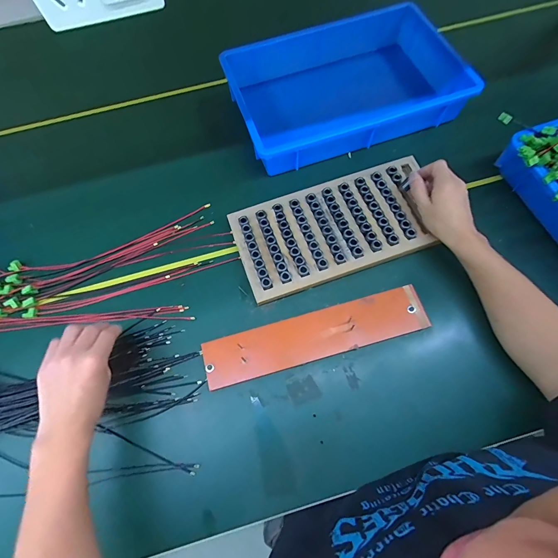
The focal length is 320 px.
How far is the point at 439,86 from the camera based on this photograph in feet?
2.060

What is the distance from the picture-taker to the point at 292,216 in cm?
54.1

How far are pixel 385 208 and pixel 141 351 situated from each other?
456 millimetres

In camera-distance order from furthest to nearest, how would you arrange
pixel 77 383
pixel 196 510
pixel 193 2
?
pixel 193 2, pixel 196 510, pixel 77 383

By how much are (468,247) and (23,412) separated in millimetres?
694

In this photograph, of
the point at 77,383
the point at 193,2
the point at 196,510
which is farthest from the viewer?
the point at 193,2

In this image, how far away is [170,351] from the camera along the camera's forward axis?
493 millimetres

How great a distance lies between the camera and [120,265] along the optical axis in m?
0.554

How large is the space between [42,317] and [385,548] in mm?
564

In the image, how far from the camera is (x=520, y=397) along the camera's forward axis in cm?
42.7

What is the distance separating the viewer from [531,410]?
41.6cm

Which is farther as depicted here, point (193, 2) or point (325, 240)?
point (193, 2)

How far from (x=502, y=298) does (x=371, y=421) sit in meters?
0.259

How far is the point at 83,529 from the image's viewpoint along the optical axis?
0.335 meters

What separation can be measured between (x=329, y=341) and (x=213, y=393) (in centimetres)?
18.8

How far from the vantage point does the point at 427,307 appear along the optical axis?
0.493 meters

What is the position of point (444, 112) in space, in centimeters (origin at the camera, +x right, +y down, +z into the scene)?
(29.6, -29.8, 56.6)

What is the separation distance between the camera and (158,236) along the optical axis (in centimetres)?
56.9

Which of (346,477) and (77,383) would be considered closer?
(77,383)

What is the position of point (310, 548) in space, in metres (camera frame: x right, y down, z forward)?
(0.033, 0.280, 0.329)

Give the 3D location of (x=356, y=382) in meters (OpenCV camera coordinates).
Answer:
(0.113, 0.152, 0.464)

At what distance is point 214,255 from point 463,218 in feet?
1.295

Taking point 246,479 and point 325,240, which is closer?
point 246,479
